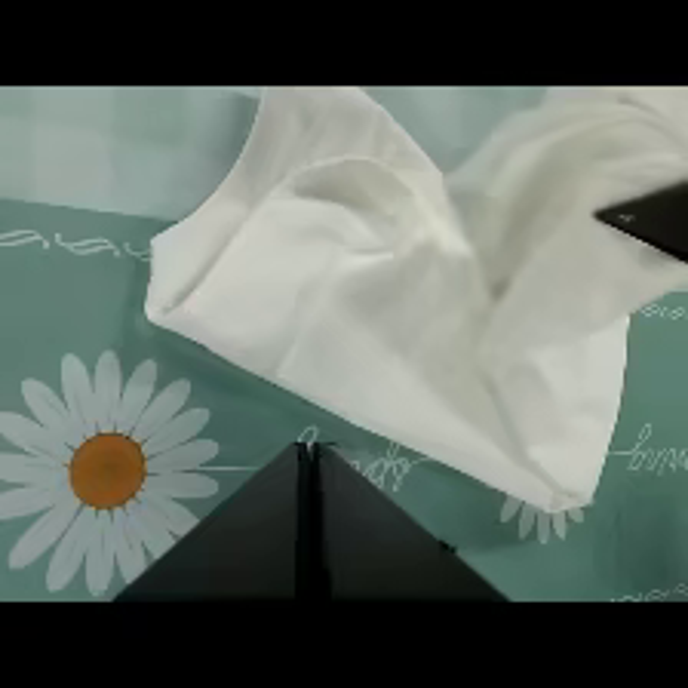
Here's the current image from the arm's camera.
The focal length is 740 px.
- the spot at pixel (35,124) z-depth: 357 mm.
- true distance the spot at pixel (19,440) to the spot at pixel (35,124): 152 mm.
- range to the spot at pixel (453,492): 484 mm.
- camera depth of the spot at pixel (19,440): 347 mm.
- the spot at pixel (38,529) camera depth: 349 mm.
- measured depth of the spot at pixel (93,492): 363 mm.
